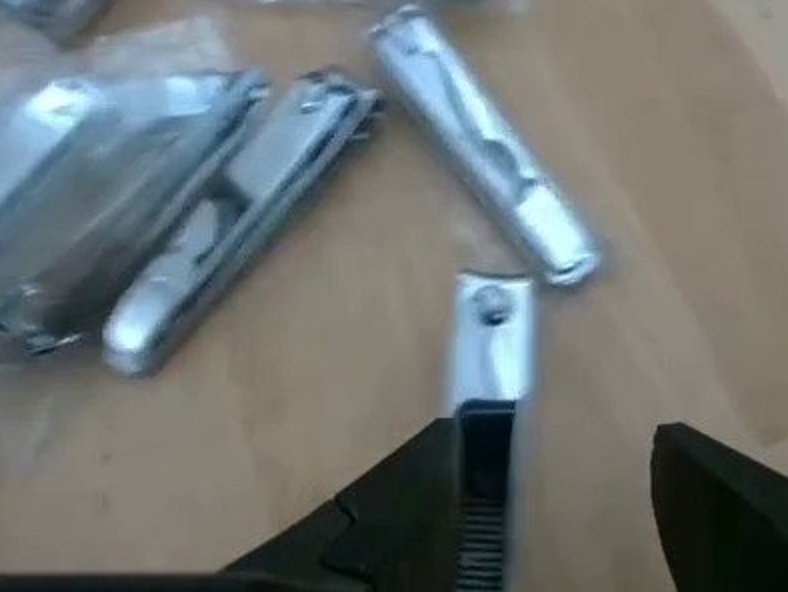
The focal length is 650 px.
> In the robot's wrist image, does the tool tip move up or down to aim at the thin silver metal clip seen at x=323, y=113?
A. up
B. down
A.
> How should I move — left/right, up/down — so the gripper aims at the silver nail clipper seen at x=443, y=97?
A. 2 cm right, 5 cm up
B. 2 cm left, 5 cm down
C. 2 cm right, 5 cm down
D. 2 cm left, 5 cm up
D.
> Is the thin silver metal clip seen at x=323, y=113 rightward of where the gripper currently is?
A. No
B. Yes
A.
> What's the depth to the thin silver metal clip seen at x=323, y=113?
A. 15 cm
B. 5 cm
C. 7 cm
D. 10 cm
A.
